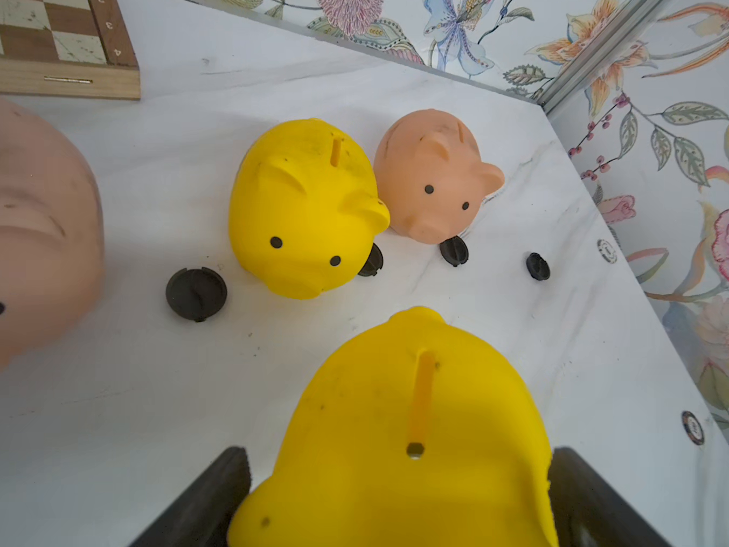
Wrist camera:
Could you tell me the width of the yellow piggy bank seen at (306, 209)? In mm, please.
91 mm
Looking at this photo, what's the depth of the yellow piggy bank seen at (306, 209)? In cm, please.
20.7 cm
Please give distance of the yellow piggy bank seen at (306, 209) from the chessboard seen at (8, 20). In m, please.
0.231 m
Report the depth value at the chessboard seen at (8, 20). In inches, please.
9.1 in
